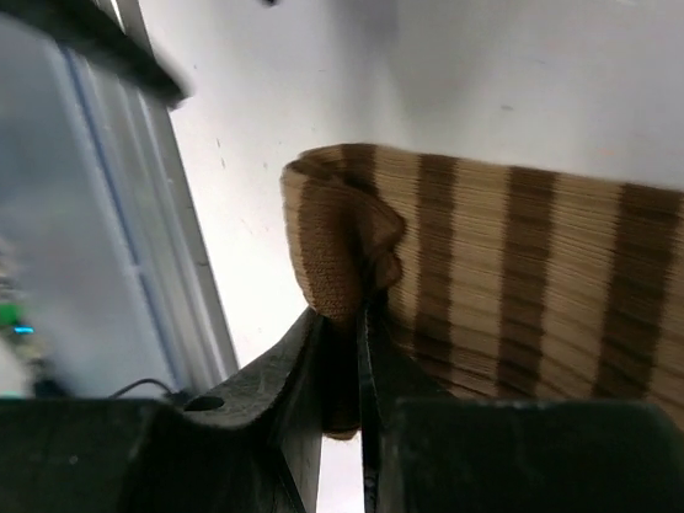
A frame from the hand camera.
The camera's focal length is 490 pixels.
Q: How far does the camera sit from the spot at (127, 369)? I need it in millimetres. No need to be exact. Number only.
A: 394
Q: Guess how far the spot at (393, 256) is from the lens. I need it in millimetres. No need to be exact. Number only.
A: 130
Q: The spot at (393, 256) is how far from the spot at (127, 369)? I need it in millimetres. No need to be exact. Number only.
A: 335
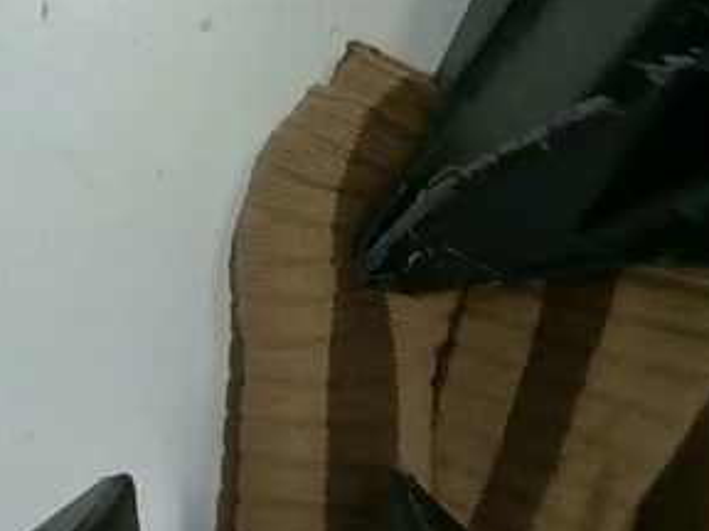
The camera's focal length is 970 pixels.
Q: How far does the camera sit from the spot at (296, 340)? I need it in millimetres. No need to be exact. Number only.
A: 157
Q: Guess how far the spot at (446, 200) is from the lens. I need it in millimetres. No need to be exact. Number only.
A: 134
Q: The spot at (564, 487) is how far from the spot at (296, 340)? I need it in millimetres. No need to be exact. Number only.
A: 56
